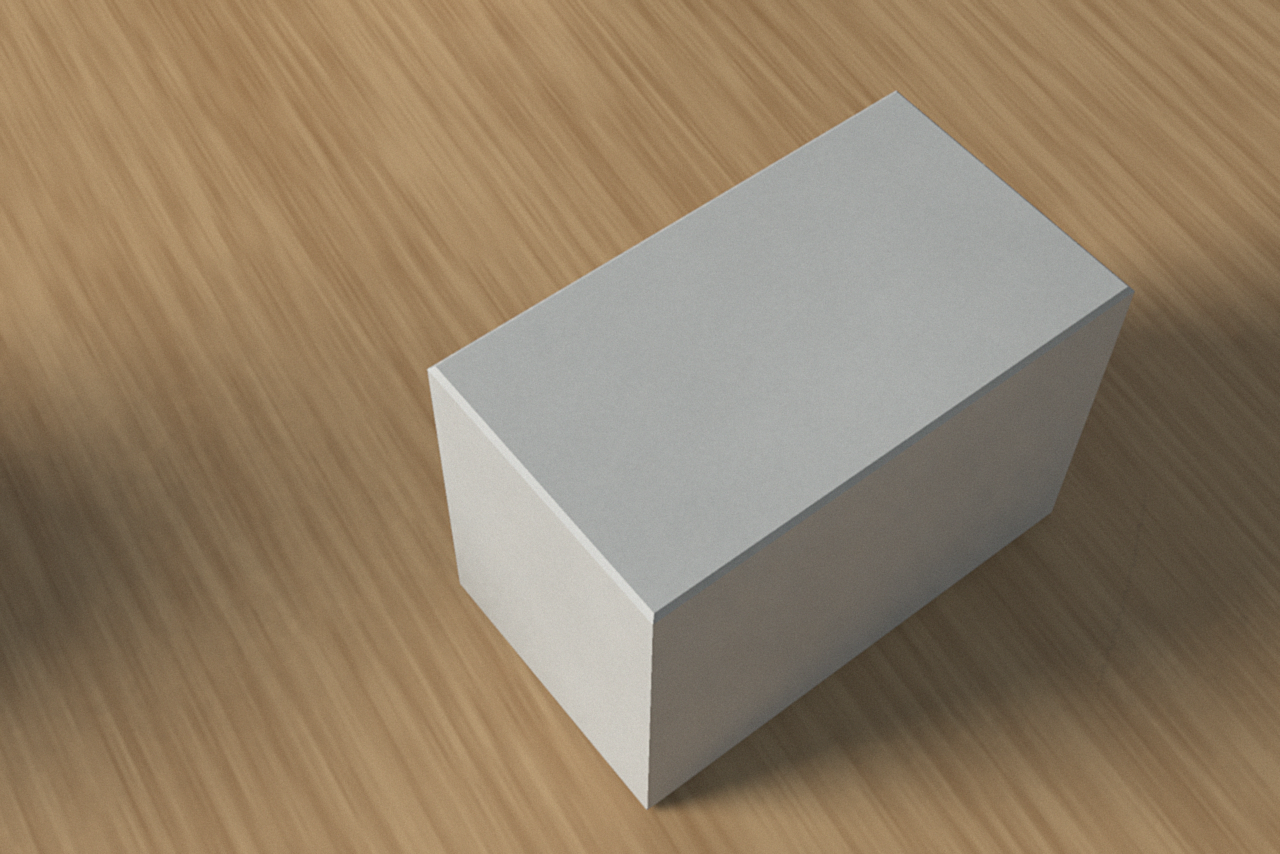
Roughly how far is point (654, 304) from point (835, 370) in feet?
0.084

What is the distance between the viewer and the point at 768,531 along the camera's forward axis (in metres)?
0.217

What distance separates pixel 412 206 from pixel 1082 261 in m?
0.130

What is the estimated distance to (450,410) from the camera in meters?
0.232

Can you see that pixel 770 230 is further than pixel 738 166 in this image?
No

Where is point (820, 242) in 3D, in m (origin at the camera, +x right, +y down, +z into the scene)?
(0.024, -0.025, 0.243)

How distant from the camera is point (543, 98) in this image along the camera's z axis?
1.107 ft

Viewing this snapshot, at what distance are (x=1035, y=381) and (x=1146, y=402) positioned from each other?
2.70 inches

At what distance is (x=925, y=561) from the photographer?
0.857 ft

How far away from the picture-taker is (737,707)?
25.1 centimetres

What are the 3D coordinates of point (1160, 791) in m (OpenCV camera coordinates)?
(0.076, 0.053, 0.260)

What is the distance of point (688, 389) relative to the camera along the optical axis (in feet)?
0.750

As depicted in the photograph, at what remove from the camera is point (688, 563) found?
0.702 feet

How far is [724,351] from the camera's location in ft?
0.761

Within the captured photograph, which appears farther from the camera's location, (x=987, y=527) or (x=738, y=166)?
(x=738, y=166)

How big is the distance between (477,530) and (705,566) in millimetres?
49

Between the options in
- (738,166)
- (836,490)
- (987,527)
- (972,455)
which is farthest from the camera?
(738,166)

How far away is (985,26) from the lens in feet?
1.146

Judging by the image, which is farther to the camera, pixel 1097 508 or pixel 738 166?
pixel 738 166

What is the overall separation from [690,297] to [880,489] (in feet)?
0.117

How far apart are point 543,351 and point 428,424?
6.8 centimetres

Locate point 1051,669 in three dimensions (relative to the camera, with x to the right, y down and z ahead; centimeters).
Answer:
(6.2, 3.7, 27.1)

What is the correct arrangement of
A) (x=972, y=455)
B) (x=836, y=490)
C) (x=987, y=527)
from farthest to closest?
(x=987, y=527) > (x=972, y=455) > (x=836, y=490)
